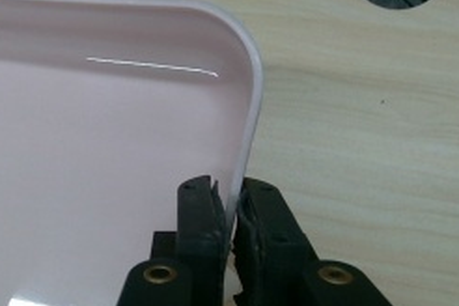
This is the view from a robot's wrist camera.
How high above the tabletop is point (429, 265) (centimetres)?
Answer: 0.0 centimeters.
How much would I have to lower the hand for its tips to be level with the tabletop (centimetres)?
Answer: 11.7 centimeters.
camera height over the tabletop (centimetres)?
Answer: 22.7 centimeters.
